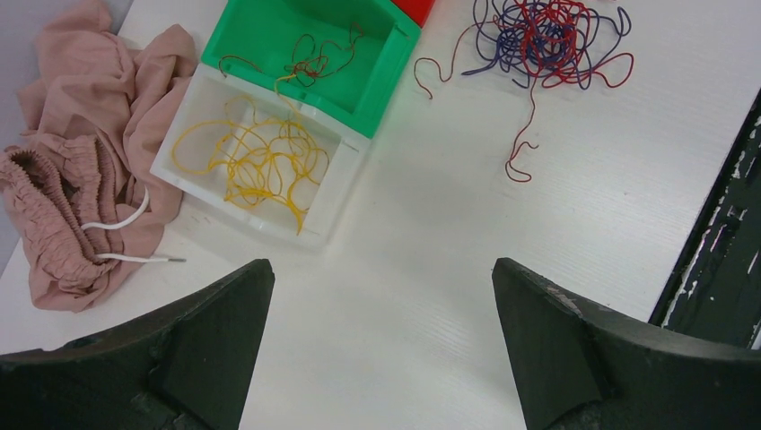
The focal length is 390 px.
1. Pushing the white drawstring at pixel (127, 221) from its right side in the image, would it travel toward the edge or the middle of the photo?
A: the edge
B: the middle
A
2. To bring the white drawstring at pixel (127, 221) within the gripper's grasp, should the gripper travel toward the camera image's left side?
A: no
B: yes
B
